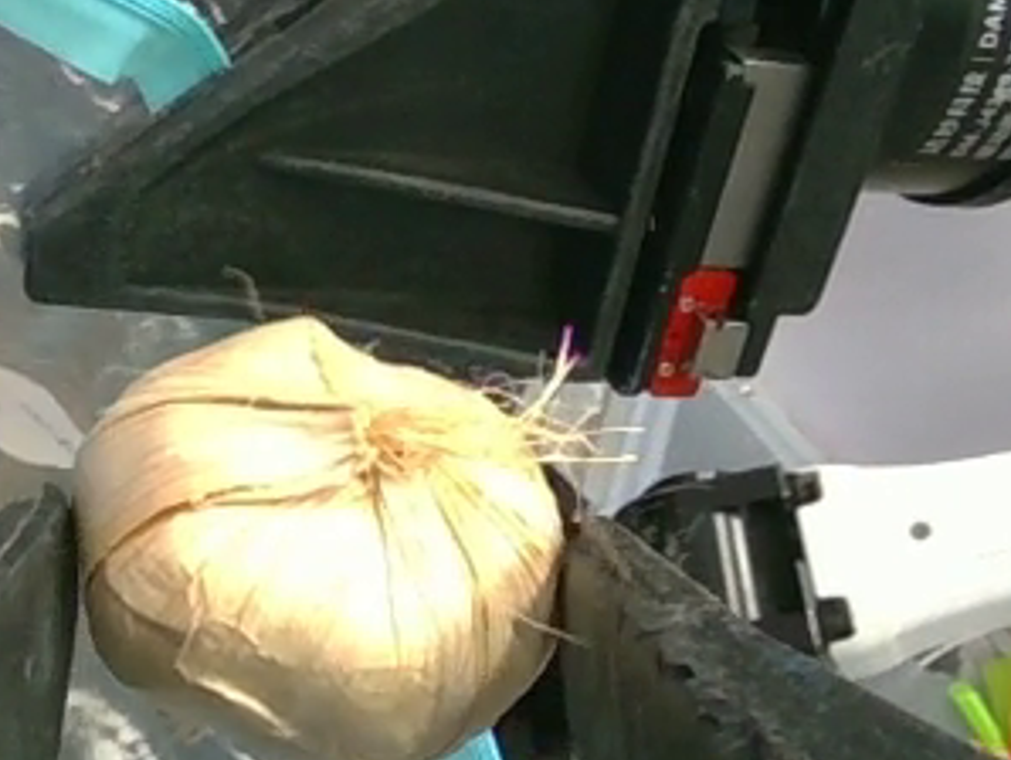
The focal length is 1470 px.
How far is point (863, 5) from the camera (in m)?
0.173
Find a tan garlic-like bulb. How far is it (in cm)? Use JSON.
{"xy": [317, 592], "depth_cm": 13.1}
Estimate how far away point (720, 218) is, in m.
0.189
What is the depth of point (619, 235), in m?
0.193
